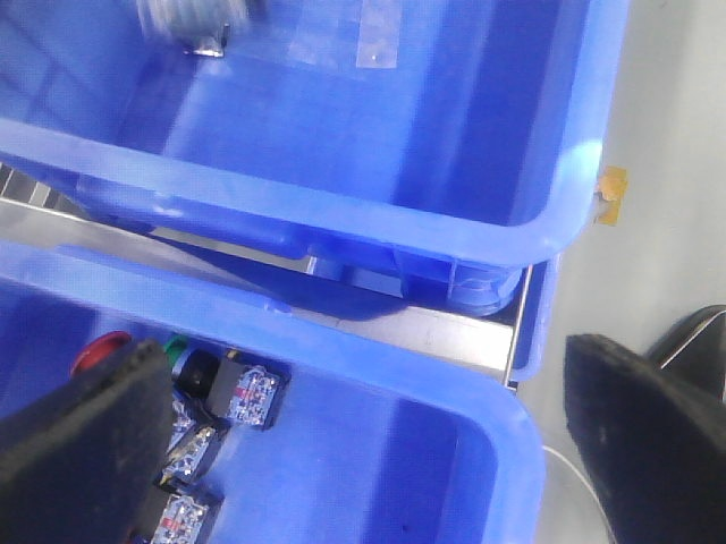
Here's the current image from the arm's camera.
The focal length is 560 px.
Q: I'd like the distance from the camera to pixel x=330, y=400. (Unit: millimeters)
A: About 353 mm.
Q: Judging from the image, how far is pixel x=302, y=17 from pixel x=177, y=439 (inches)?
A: About 11.9 in.
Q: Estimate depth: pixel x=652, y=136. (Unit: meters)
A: About 1.078 m.
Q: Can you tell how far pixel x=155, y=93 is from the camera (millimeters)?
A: About 404 mm.
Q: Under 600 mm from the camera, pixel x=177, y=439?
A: Yes.
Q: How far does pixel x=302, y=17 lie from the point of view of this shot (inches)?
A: About 16.4 in.
